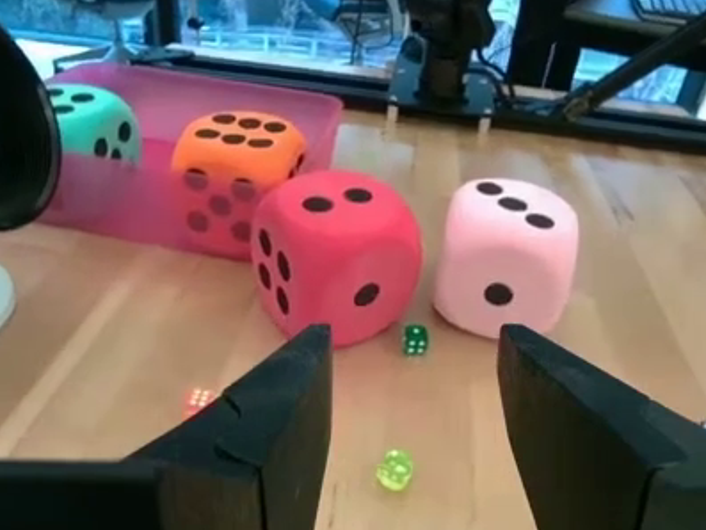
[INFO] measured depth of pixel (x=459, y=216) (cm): 35.7
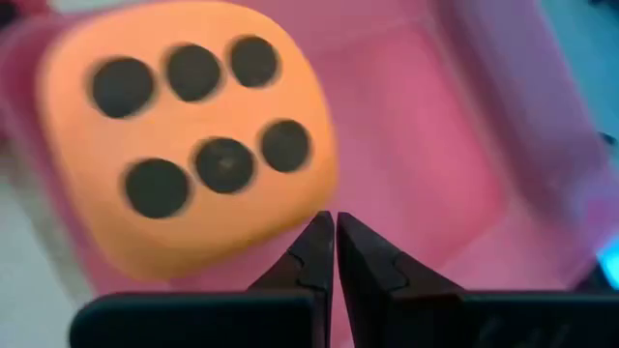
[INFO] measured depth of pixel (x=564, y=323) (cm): 3.5
